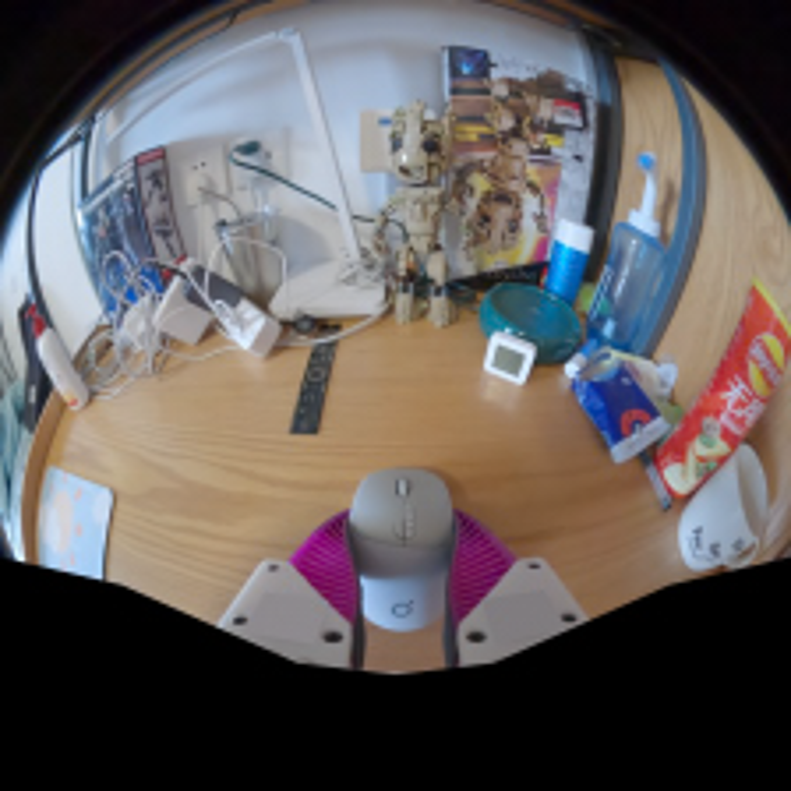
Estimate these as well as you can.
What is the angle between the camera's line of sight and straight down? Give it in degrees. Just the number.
42
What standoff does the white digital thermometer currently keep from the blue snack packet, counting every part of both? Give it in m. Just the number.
0.044
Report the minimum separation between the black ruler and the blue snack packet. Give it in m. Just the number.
0.235
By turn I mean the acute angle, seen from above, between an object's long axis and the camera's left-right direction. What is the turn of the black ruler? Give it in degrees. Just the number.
90
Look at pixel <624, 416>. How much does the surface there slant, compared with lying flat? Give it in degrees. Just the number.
14
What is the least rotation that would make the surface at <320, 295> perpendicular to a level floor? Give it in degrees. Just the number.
87
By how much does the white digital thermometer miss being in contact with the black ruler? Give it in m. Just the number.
0.152
